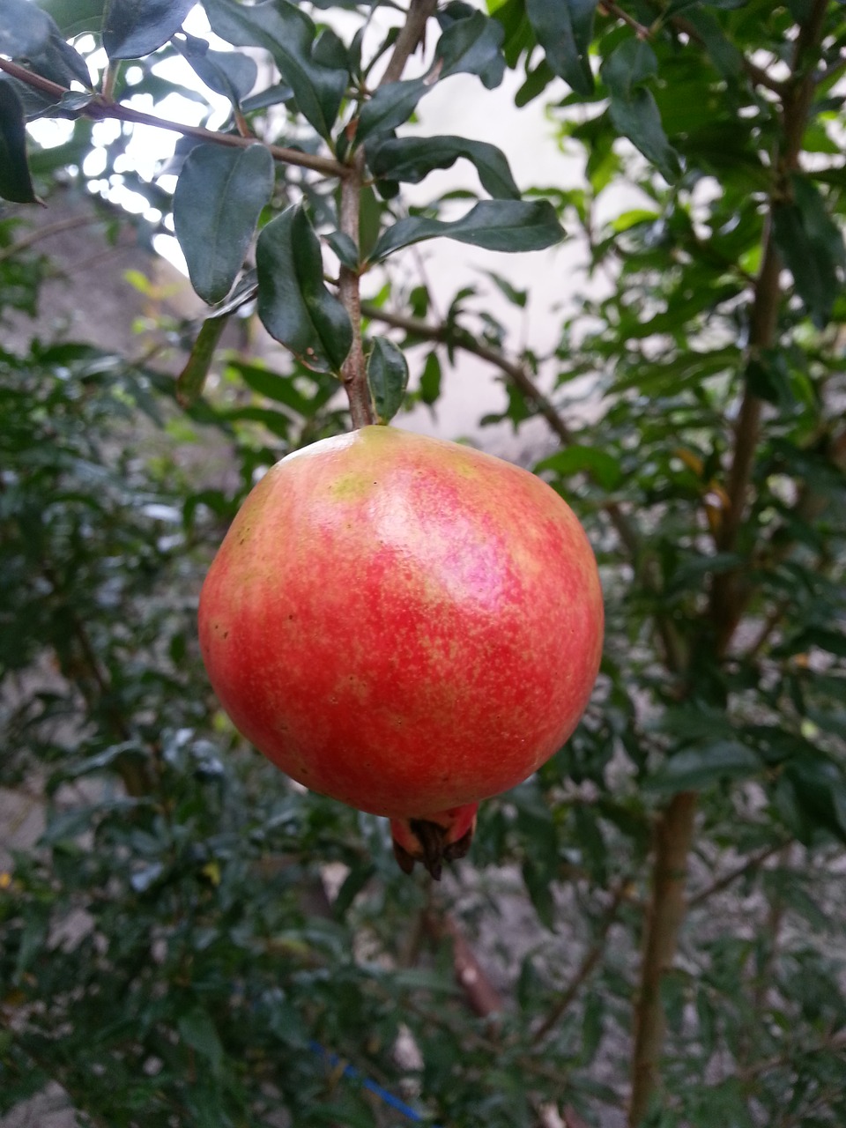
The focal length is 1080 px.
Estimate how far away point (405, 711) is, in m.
0.20
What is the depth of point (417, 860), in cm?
24.9
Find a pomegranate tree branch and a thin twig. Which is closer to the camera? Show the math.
Pomegranate tree branch: pixel (723, 592), depth ~ 48.0 cm
Thin twig: pixel (583, 966), depth ~ 63.5 cm
Compare the depths: 48.0 < 63.5
Closer to the camera: pomegranate tree branch
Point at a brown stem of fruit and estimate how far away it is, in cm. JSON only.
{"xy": [353, 301], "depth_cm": 23.3}
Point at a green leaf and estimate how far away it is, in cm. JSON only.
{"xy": [480, 226], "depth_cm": 23.9}
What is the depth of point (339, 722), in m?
0.20
